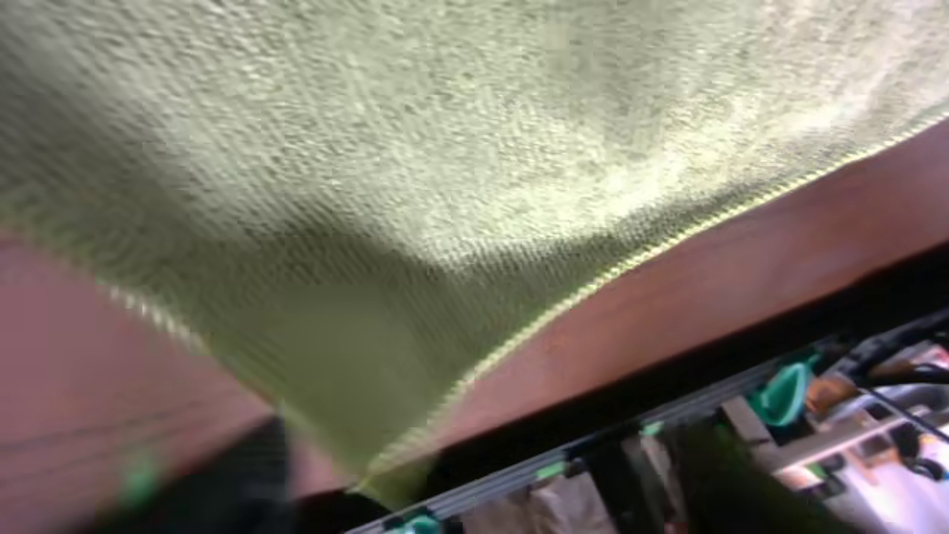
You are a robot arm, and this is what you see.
Measured along the approach axis, the fingertips are short of the cloth located at (447, 178) by 28 mm.
The sideways and vertical offset from the gripper's axis to the cloth located at (447, 178) is 6 mm to the left and 45 mm up.
